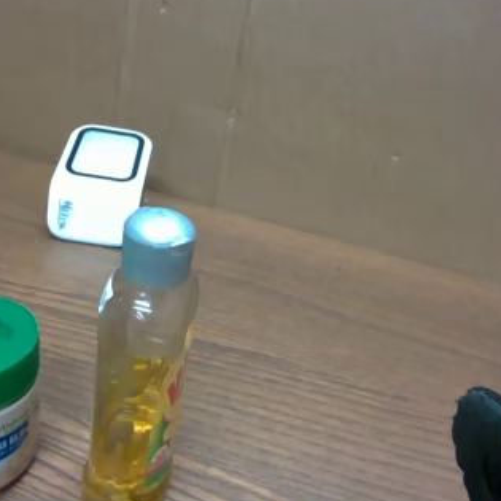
Question: If an editor dragged the two together until they overlapped, respecting occlusion by depth, which of the scanner or the bottle at (147, 360) would get covered?
Answer: The scanner

Question: Pulled directly away from the camera, would the bottle at (147, 360) lead the way ahead of the scanner?
Answer: No

Question: Does a rightward nudge carry the bottle at (147, 360) toward the centre or away from the centre of the image?
Answer: Toward the centre

Question: Rotating the image by a full turn, which half holds the scanner, right or left?
Answer: Left

Question: Is the strip of image to the left of the scanner narrower than the strip to its right?
Answer: Yes

